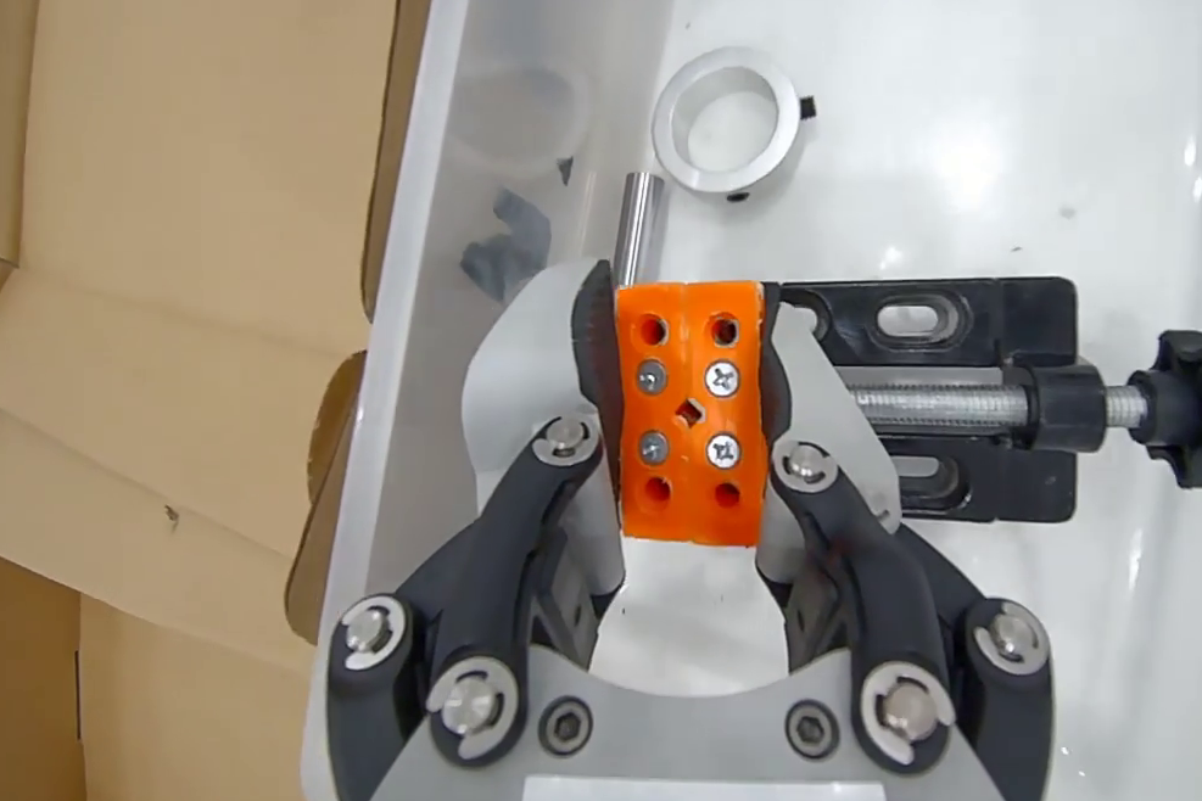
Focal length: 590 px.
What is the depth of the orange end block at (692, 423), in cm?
12.6
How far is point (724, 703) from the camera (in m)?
0.062
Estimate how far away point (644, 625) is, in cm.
19.3
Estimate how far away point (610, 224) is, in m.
0.203
